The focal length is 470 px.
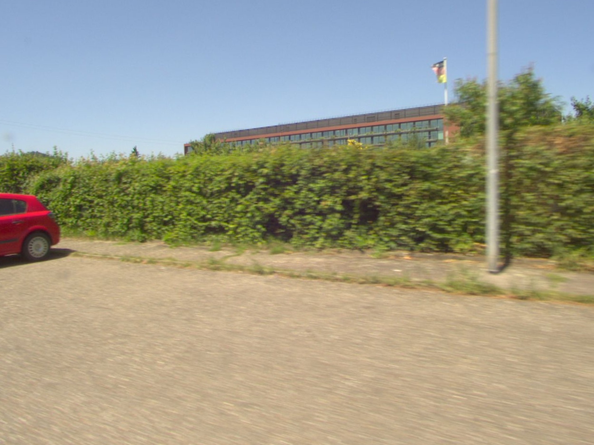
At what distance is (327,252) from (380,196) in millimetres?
1437

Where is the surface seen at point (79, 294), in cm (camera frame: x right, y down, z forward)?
(-312, 100, 674)

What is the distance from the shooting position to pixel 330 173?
876cm

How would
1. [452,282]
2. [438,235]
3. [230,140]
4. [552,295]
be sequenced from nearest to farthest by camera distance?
1. [552,295]
2. [452,282]
3. [438,235]
4. [230,140]

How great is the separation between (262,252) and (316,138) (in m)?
2.43

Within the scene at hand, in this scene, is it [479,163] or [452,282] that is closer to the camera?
[452,282]

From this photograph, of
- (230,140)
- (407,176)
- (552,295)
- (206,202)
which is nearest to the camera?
(552,295)

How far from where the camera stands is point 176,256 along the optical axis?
941 centimetres

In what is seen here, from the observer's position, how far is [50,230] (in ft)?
33.6

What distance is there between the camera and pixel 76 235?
12.9 metres

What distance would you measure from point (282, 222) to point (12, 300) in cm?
476

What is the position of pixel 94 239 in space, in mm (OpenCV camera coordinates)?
(-5373, 424, 12398)

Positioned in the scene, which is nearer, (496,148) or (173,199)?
(496,148)

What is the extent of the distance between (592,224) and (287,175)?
16.9 ft

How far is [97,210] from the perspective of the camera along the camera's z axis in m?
12.7

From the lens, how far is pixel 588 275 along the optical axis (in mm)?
6488

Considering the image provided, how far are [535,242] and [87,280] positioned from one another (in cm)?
713

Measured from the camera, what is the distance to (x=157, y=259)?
917 centimetres

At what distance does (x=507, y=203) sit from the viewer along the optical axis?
755 cm

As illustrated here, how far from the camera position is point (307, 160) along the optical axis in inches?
357

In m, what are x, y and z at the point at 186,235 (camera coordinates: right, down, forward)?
(-2.58, 0.29, 10.90)

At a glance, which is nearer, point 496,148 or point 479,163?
point 496,148

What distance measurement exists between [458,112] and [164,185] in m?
6.83
